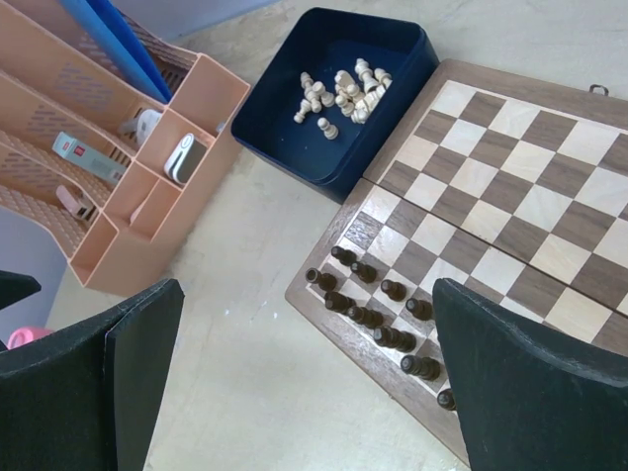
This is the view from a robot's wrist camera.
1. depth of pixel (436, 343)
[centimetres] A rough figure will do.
It's about 33 cm away.
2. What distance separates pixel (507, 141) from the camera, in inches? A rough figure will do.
It's roughly 14 in from the lens.
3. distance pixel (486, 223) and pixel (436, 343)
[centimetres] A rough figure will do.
Close to 10 cm.
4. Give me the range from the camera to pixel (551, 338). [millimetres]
Close to 91 mm.
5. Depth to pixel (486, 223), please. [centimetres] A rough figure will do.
Estimated at 35 cm.
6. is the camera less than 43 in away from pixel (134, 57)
yes
